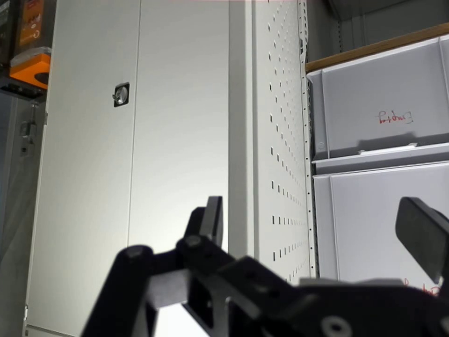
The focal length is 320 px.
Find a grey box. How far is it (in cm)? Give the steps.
Pixel: (394, 101)
Edge pixels: (383, 52), (396, 146)
Size in pixels = √((396 − 383)² + (146 − 52)²) = 95 px
Actual size ≈ 25.3 cm
Depth = focal length × actual size / size in pixels = 320 × 25.3 / 95 = 85.2 cm
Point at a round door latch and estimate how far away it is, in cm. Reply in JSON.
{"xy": [122, 89], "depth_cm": 131.6}
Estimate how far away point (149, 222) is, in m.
1.138
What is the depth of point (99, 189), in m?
1.299
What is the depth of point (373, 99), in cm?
84.1
